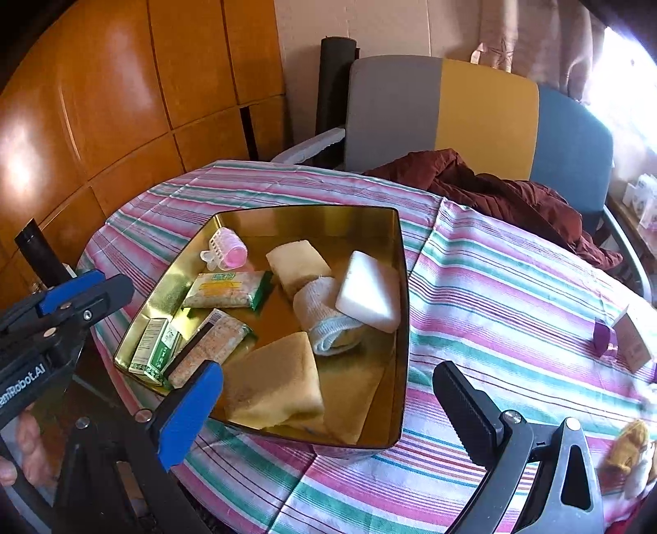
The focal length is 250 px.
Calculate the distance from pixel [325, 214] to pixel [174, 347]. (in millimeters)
256 mm
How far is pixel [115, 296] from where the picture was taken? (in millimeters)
105 mm
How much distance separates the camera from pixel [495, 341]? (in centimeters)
22.3 cm
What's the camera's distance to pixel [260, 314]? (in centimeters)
27.5 cm
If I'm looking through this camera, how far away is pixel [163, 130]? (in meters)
0.663 m
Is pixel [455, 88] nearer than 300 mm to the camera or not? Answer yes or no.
no
